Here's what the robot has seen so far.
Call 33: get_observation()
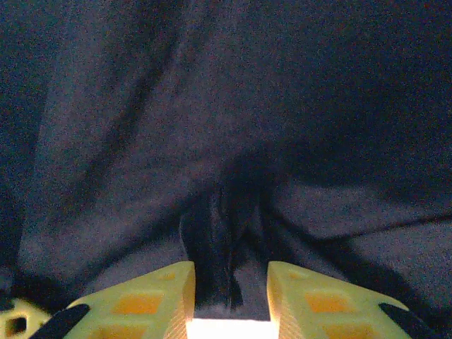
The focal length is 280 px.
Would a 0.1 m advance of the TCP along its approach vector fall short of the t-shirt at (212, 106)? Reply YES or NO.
NO

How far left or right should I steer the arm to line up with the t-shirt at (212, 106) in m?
left 0.009

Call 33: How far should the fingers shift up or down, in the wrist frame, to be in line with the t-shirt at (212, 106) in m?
up 0.042

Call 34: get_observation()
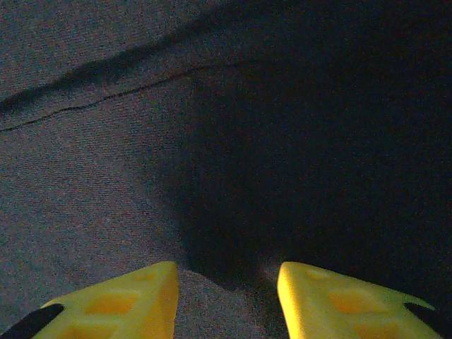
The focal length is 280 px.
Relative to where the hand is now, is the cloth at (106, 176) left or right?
left

